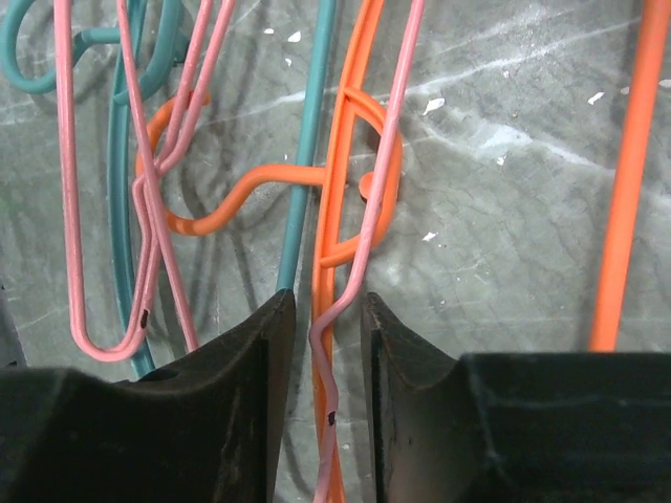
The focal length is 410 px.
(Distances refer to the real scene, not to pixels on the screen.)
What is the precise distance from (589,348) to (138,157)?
0.595 feet

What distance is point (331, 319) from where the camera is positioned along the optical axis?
147 mm

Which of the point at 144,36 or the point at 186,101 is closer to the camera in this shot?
the point at 186,101

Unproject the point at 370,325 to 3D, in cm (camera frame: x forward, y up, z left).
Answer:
(11.0, -2.1, -0.7)

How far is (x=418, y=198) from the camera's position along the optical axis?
154mm

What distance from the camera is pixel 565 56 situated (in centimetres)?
13.8

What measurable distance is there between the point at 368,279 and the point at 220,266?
0.068 meters

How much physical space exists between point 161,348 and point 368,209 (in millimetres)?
125

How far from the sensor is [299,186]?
0.159m

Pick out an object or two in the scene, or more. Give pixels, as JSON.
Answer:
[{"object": "teal hanger", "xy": [306, 126]}, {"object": "orange hanger", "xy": [215, 222]}, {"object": "thin pink hanger", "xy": [327, 389]}]

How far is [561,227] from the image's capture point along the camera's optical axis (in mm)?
138

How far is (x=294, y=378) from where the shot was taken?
16.9 cm

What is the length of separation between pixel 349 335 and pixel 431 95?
9.6cm

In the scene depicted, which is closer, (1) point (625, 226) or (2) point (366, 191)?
(1) point (625, 226)

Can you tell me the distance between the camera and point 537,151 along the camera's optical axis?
140 millimetres

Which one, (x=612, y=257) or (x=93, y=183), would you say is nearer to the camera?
(x=612, y=257)

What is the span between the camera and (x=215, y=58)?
168 millimetres

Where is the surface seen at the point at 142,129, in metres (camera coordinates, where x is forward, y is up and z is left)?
(0.161, 0.047, 0.079)
